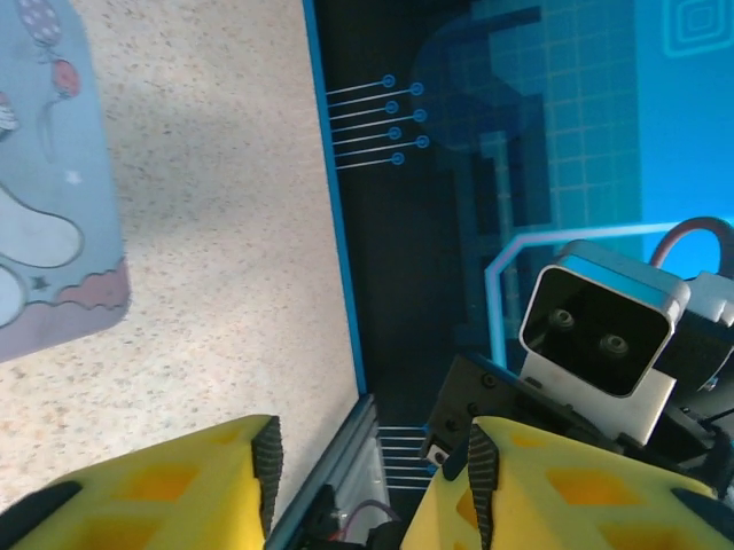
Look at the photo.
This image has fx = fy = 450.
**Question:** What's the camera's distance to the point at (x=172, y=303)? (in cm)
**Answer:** Approximately 31.4 centimetres

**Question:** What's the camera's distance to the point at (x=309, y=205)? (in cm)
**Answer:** Approximately 55.7 centimetres

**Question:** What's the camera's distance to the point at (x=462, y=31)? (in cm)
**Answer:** Approximately 60.2 centimetres

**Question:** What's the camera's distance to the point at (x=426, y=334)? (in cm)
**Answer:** Approximately 69.4 centimetres

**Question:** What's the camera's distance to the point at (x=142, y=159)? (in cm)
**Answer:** Approximately 29.8 centimetres

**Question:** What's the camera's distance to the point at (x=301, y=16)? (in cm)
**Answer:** Approximately 57.9 centimetres

